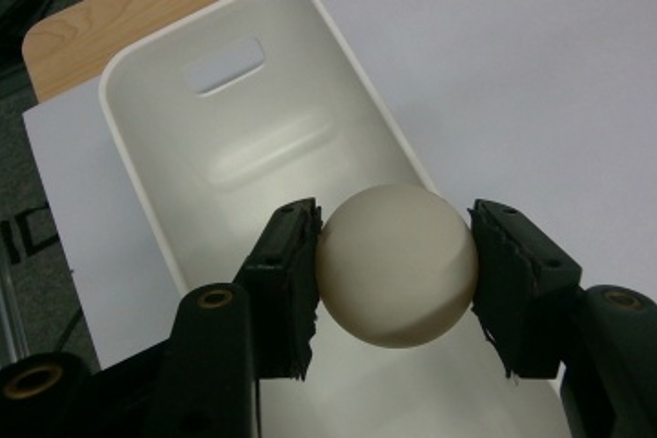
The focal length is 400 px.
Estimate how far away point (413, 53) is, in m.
0.261
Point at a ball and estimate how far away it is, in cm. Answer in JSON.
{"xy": [395, 267], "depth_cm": 8.8}
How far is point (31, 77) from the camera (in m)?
0.307
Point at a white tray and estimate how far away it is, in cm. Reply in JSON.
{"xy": [152, 137], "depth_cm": 18.8}
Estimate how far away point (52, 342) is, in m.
0.972
